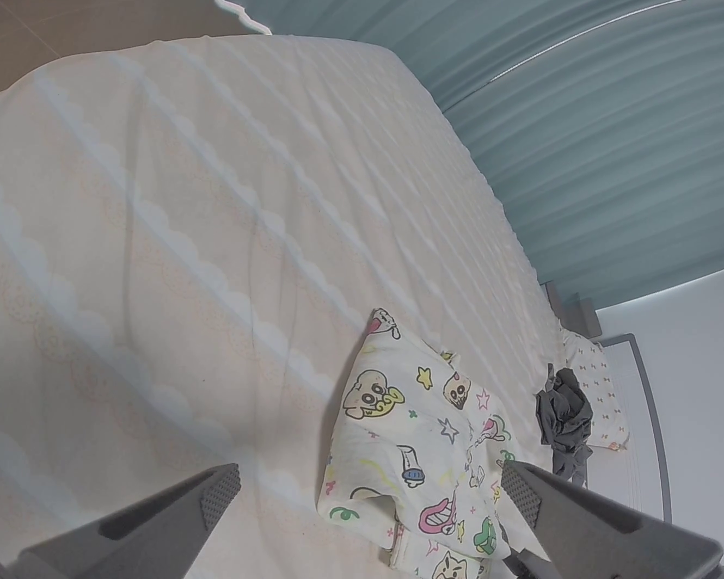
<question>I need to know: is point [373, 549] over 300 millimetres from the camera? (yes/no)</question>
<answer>no</answer>
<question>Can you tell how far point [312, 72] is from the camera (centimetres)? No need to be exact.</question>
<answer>Maybe 40 centimetres.</answer>
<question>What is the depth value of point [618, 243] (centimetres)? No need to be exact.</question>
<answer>133 centimetres or so.</answer>
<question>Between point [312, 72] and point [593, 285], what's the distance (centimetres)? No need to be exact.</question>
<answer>Straight line: 210 centimetres.</answer>
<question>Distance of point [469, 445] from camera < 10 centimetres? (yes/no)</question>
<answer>no</answer>
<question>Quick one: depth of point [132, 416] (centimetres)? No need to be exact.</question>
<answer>It's roughly 11 centimetres from the lens.</answer>
